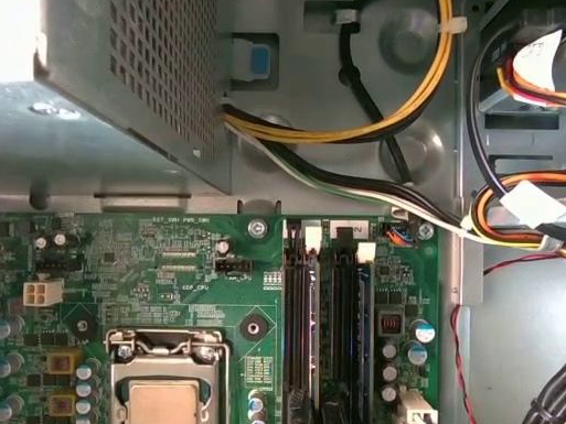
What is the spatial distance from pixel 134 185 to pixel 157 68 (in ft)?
0.265

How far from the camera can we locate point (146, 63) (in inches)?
3.42

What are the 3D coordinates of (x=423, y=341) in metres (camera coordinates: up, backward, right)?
(-0.054, -0.178, 0.058)

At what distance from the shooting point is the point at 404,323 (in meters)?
0.181

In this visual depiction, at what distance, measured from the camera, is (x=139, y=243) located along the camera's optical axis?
19.1 centimetres

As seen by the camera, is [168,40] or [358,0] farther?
[358,0]

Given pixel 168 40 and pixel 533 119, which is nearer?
pixel 168 40

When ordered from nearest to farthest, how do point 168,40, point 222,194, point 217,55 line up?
point 168,40 < point 217,55 < point 222,194

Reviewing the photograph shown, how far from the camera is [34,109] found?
0.062 meters

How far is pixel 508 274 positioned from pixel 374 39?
125mm

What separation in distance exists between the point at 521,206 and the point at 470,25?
111mm

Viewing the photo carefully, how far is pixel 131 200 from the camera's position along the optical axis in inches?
7.67

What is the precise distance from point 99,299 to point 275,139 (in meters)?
0.103

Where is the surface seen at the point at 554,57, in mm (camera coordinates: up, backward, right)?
(46, -130, 80)

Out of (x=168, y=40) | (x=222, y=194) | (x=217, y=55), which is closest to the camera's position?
(x=168, y=40)

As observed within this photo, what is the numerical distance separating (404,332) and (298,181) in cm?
8.0

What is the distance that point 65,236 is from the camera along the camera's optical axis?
0.188 meters

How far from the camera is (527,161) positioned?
0.193 m

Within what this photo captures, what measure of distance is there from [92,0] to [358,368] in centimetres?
14.9

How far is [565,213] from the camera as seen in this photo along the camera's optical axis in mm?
118

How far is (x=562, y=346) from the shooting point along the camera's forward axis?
199mm

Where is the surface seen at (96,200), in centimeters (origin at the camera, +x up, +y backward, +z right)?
(0.5, -19.7, -8.4)
